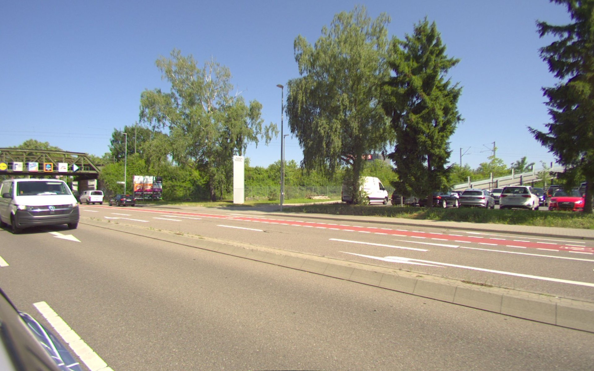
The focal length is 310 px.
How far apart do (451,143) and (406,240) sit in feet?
37.0

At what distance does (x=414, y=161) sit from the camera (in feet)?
62.4

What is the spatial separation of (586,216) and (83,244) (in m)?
20.5

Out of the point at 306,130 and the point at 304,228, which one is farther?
the point at 306,130

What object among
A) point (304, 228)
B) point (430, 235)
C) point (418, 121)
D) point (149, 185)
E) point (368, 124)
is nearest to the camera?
point (430, 235)

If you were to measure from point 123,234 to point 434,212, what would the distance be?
16.6 m

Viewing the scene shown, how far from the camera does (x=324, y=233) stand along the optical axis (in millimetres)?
11255

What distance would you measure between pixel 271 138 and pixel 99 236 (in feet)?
98.7

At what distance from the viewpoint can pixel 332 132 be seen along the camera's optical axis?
67.9ft

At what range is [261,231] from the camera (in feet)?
38.5

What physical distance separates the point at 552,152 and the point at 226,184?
30966mm

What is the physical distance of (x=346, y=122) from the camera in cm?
2156

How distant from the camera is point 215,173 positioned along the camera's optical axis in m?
37.6

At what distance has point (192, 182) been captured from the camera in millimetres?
53704

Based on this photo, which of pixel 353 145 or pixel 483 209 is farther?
pixel 353 145

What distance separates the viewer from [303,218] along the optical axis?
20.7m

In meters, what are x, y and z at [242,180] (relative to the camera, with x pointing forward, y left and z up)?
(38.28, 6.25, 0.54)

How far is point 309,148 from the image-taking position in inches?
881

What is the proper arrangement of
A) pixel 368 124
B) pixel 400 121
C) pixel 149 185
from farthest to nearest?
1. pixel 149 185
2. pixel 368 124
3. pixel 400 121

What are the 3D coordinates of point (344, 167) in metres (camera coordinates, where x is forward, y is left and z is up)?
(25.17, -4.22, 1.37)

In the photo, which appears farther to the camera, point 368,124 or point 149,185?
point 149,185

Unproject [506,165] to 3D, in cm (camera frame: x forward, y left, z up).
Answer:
(3385, -2347, 202)

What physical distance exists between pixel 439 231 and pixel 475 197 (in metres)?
9.28
